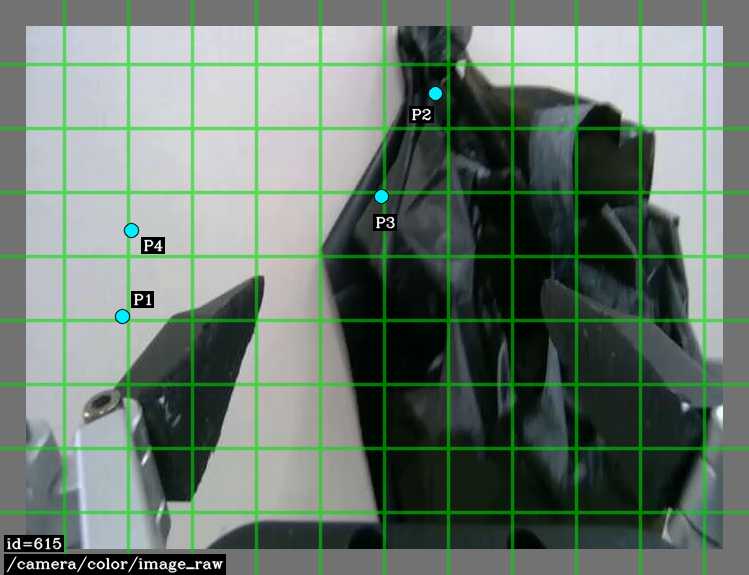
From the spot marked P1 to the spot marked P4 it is 6.0 cm.
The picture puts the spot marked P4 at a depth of 32.0 cm.
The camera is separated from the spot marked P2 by 35.2 cm.
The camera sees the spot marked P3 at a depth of 34.0 cm.
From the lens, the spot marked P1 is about 32.5 cm away.
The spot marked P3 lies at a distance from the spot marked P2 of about 9.7 cm.
